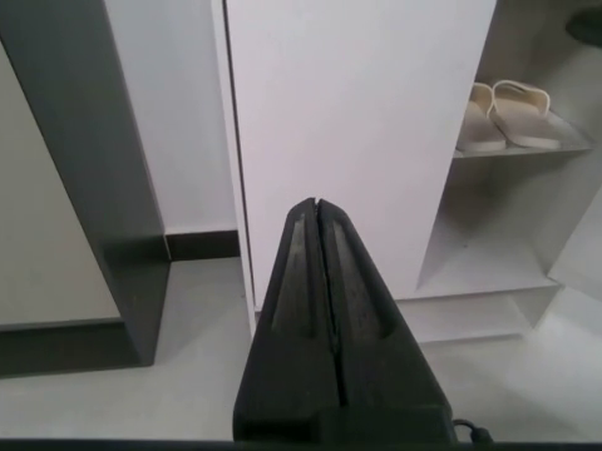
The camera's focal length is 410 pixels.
What's the depth of the white slippers at pixel (517, 112) in this frame?
About 0.569 metres.

Tell me how far into the scene the point at (21, 382) sits, measured from the camera.
It's about 0.612 metres away.

How far back from the lens is the point at (64, 281)?
About 0.497 metres from the camera.

Depth reading at the point at (63, 158)?
Roughly 0.405 metres.

What distance is there between the point at (64, 281) and the white slippers at pixel (517, 112)?
About 0.634 metres.

Measure the point at (153, 44) to the point at (63, 158), straight line.
Estimated: 0.258 metres.

